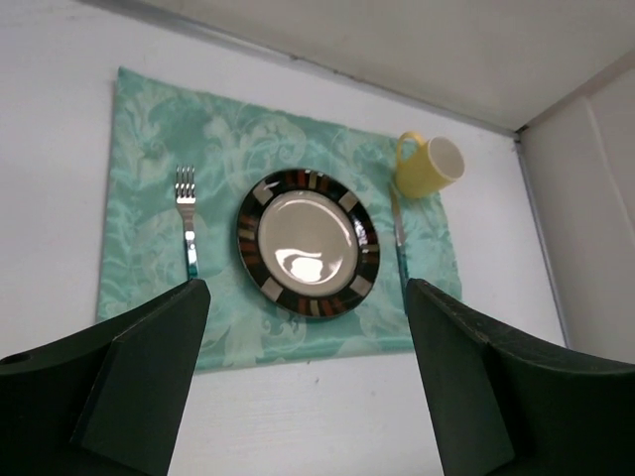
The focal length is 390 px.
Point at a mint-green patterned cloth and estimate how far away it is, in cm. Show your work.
Pixel: (169, 126)
Endpoints: (106, 214), (393, 237)
Apparent size = √((393 - 106)² + (237 - 214)²) = 288 px
Real size ≈ 42.2 cm
Depth = focal length × real size / apparent size = 390 × 42.2 / 288 = 57.1 cm
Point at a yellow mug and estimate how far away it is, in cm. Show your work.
Pixel: (435, 166)
Endpoints: (397, 164), (465, 166)
Apparent size = √((465 - 397)² + (166 - 164)²) = 68 px
Real size ≈ 11.1 cm
Depth = focal length × real size / apparent size = 390 × 11.1 / 68 = 63.7 cm
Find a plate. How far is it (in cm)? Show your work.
Pixel: (308, 237)
Endpoints: (264, 179), (353, 308)
Apparent size = √((353 - 264)² + (308 - 179)²) = 157 px
Real size ≈ 22.3 cm
Depth = focal length × real size / apparent size = 390 × 22.3 / 157 = 55.4 cm
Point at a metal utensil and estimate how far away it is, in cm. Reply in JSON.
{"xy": [184, 183], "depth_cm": 51.1}
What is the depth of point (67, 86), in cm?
48.8
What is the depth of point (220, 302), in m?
0.488
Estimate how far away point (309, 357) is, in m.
0.520
